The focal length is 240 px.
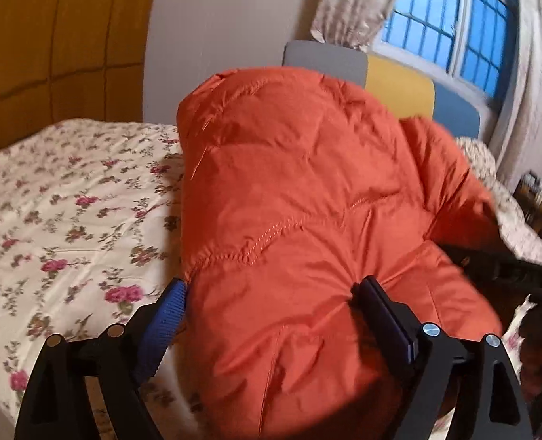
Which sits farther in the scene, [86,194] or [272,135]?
[86,194]

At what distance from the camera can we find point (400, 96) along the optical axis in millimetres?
902

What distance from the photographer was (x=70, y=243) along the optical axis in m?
0.18

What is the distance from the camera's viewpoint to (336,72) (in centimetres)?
90.4

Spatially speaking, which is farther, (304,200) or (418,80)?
(418,80)

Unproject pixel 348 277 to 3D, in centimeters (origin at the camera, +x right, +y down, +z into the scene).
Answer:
(3.6, 2.7, 10.7)

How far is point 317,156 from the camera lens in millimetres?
134

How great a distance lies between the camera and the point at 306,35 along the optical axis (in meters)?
1.04

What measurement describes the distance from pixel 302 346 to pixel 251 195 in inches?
2.70

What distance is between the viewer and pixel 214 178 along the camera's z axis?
0.400 feet

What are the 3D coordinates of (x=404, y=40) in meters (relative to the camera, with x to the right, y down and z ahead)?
(0.873, -1.176, 1.101)

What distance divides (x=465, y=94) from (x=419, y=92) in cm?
61.2

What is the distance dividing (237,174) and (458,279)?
14.6 cm

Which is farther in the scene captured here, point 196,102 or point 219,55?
point 219,55

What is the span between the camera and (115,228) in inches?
8.29

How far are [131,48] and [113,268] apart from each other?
153.0 cm

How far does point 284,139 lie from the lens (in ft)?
0.44
